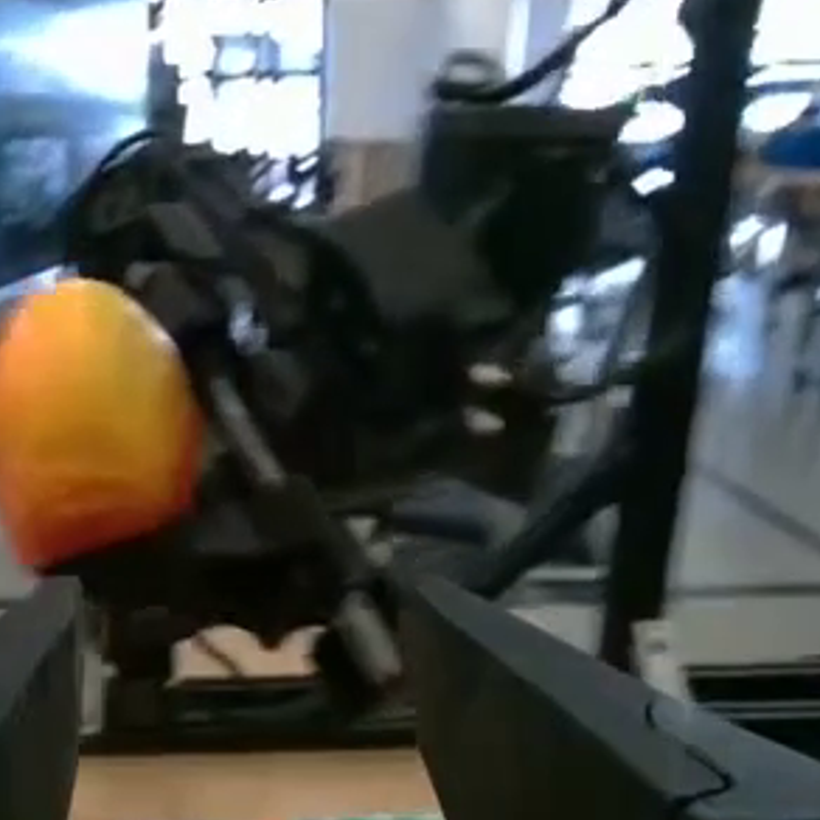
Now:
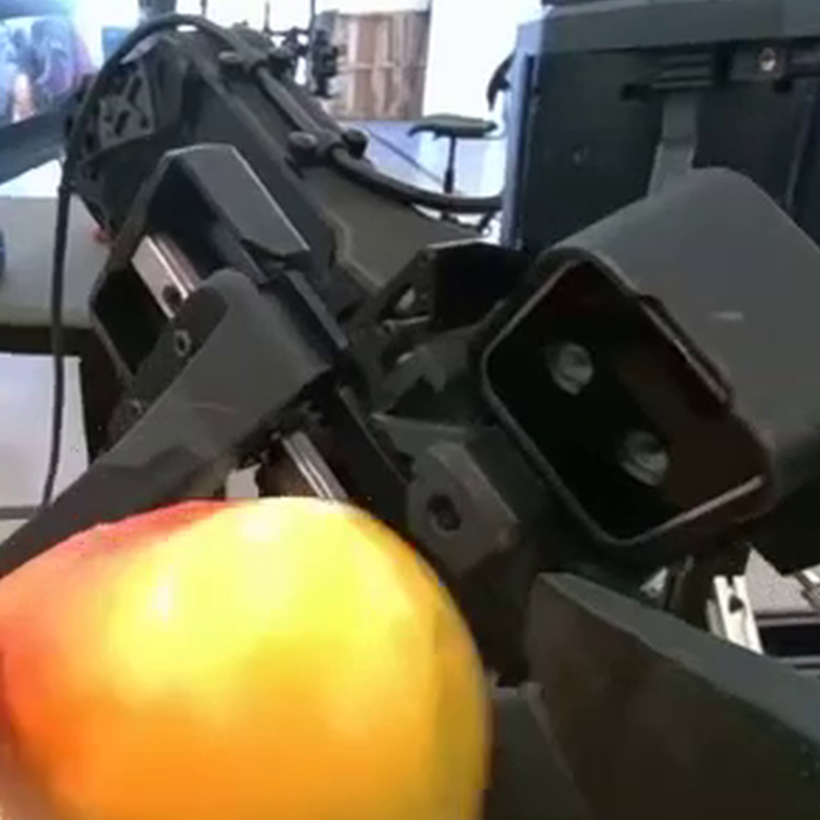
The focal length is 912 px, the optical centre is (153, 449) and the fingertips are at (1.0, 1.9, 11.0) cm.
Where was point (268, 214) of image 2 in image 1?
[199, 237]
